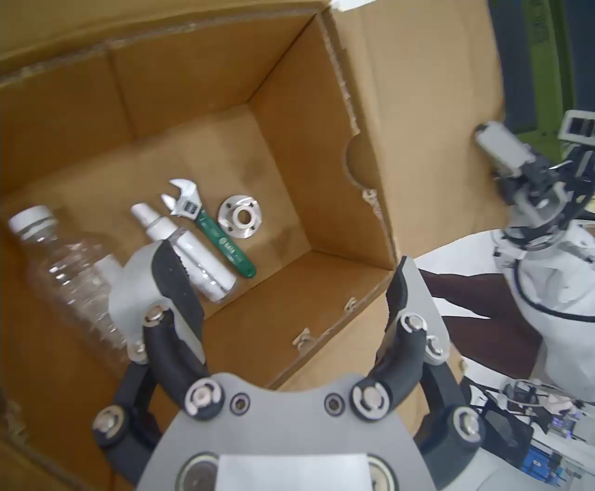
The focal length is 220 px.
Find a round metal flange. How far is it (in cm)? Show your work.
Position in the image: (238, 205)
Edge pixels: (218, 216), (261, 216)
Size in pixels = 261 - 218 = 43 px
Actual size ~ 4.6 cm
Distance = focal length * actual size / size in pixels = 220 * 4.6 / 43 = 23.5 cm
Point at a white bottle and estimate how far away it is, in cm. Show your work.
Position in the image: (207, 273)
Edge pixels: (137, 203), (228, 294)
Size in pixels = sqrt((228 - 137)**2 + (294 - 203)**2) = 129 px
Actual size ~ 12.0 cm
Distance = focal length * actual size / size in pixels = 220 * 12.0 / 129 = 20.5 cm
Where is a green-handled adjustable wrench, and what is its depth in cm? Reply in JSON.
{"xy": [188, 205], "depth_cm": 20.9}
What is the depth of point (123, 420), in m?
0.06
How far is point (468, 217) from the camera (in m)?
0.22
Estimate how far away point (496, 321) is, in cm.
72.7
